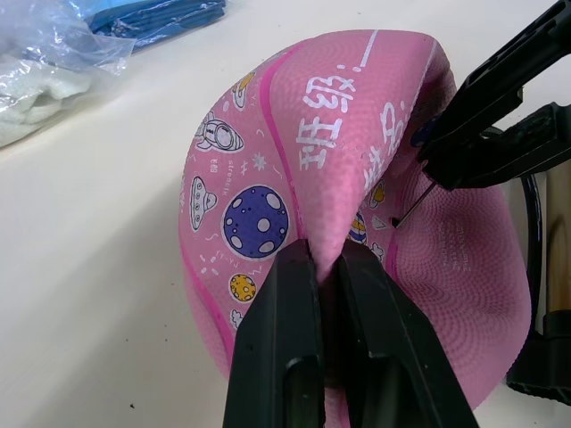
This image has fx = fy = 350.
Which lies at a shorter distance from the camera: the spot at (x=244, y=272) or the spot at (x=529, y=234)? The spot at (x=244, y=272).
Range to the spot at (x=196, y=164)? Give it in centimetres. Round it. Approximately 14cm.
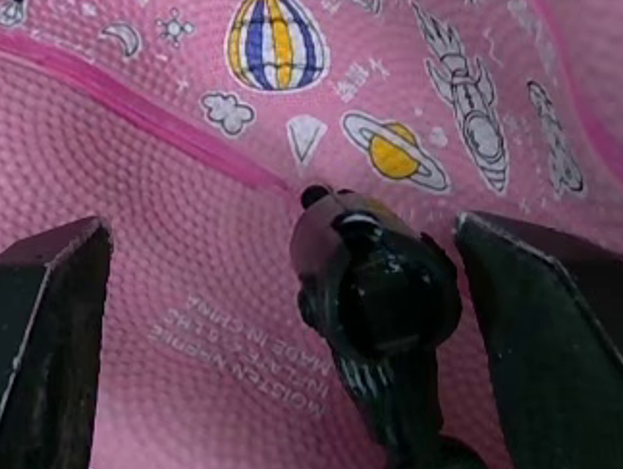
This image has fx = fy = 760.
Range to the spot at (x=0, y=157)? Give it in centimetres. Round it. Approximately 12cm.
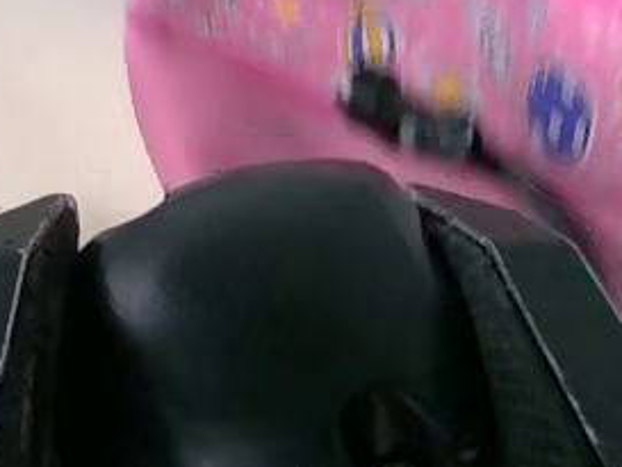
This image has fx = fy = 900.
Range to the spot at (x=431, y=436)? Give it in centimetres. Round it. Approximately 7cm.
